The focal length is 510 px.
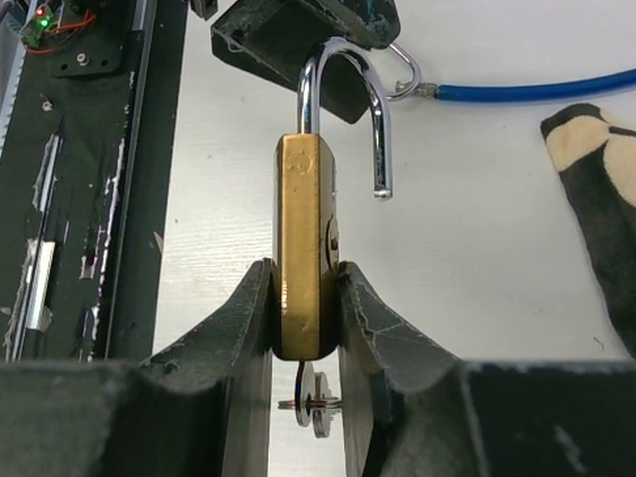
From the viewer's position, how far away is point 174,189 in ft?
1.35

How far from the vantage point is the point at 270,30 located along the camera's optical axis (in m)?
0.22

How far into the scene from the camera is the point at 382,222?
0.38m

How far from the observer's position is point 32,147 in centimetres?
43.9

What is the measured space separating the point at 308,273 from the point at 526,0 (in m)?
0.41

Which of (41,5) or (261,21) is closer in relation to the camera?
(261,21)

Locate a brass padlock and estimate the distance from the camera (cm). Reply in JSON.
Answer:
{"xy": [305, 244], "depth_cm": 11.3}

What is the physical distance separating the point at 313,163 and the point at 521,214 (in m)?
0.29

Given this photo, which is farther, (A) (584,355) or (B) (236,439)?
(A) (584,355)

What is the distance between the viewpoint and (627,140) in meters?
0.31

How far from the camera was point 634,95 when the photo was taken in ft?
1.25

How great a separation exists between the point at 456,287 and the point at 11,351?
0.33 meters

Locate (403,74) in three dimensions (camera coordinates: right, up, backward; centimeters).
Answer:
(7.0, 13.5, -41.4)

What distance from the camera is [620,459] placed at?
0.03 meters

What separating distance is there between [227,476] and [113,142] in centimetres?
42.0

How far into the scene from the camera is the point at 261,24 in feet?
0.71

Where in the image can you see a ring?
(317, 402)

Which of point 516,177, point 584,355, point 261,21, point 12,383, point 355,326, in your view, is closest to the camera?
point 12,383

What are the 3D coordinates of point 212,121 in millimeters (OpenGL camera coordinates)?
(-89, 99, -428)
